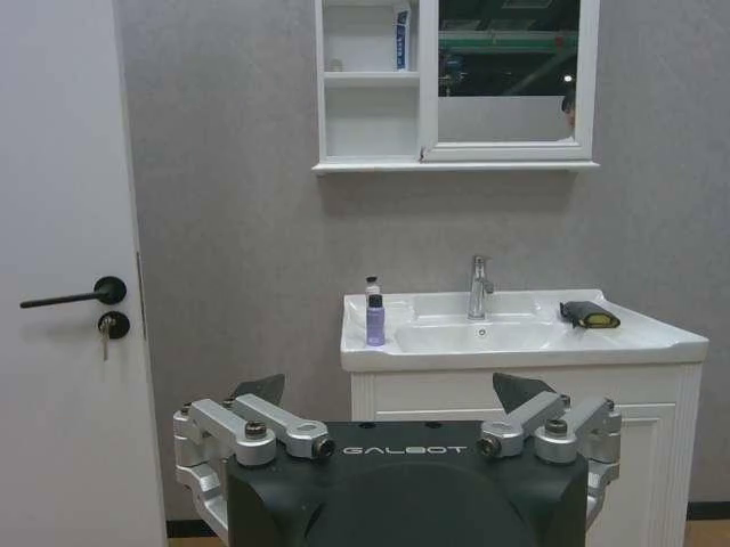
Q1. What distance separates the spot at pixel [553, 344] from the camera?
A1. The spot at pixel [553, 344] sits about 1202 millimeters away.

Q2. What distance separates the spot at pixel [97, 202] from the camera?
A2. The spot at pixel [97, 202] sits about 763 millimeters away.

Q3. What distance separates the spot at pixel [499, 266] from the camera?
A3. The spot at pixel [499, 266] sits about 1357 millimeters away.

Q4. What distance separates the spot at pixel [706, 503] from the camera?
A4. The spot at pixel [706, 503] sits about 1527 millimeters away.

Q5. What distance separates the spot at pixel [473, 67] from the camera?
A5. The spot at pixel [473, 67] sits about 1193 millimeters away.

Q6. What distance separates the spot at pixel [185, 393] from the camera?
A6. The spot at pixel [185, 393] sits about 1363 millimeters away.

